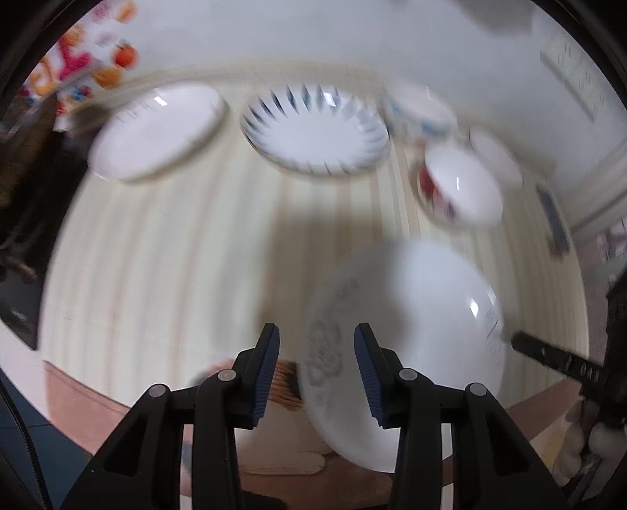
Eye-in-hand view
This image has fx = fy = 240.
Operator: Checking: how far is the spot at pixel (449, 120) from my camera right now (metres)? Number only.
Robot: 0.258
Operator: Say the depth of the spot at pixel (273, 316). I need it in metres. Number only.
Robot: 0.204
Operator: is the spot at pixel (383, 117) more distant from the lens than the spot at pixel (173, 243)
Write 1 for yes and 0 for no.
Robot: 1
Operator: What is the depth value of the spot at pixel (384, 159) (metres)? Number only.
Robot: 0.284
